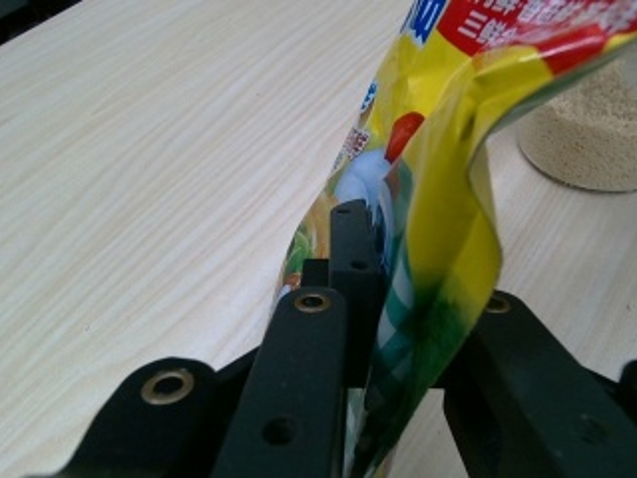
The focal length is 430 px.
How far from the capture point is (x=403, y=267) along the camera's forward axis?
0.219ft

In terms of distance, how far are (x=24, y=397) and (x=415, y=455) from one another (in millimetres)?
166

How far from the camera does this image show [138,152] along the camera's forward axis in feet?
0.908

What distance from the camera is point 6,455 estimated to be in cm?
18.0

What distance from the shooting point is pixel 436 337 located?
0.065 metres

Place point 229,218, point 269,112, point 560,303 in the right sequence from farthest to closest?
1. point 269,112
2. point 229,218
3. point 560,303

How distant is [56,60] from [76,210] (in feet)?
0.601

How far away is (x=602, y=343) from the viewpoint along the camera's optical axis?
0.160 m

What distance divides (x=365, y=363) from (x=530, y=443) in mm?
34

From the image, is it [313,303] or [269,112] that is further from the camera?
[269,112]

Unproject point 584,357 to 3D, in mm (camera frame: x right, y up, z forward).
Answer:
(102, -46, 159)

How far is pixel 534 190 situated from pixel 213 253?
16.3cm

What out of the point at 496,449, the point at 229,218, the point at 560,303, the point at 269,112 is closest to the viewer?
the point at 496,449

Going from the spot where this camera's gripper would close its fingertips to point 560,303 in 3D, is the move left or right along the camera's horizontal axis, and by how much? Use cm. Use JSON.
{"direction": "right", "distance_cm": 8.3}

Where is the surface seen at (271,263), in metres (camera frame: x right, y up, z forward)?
(-0.022, -0.012, 0.210)

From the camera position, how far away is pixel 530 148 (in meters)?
0.210

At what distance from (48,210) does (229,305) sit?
13.8 centimetres

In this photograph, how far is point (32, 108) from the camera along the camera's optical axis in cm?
32.7

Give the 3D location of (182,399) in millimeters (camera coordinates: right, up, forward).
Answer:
(-18, -22, 60)

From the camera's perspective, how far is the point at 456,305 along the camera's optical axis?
6.1 centimetres

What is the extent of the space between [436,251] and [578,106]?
6.20 inches

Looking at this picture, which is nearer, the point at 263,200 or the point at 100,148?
the point at 263,200

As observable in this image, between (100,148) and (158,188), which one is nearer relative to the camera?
(158,188)

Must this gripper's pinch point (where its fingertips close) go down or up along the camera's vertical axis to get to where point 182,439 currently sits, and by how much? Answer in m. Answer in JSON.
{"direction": "down", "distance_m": 0.022}

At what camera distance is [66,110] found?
0.318 metres

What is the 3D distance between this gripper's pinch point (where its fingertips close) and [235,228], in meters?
0.131

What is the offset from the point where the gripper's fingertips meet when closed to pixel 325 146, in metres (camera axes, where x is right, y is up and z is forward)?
(-0.013, 0.056, 0.141)
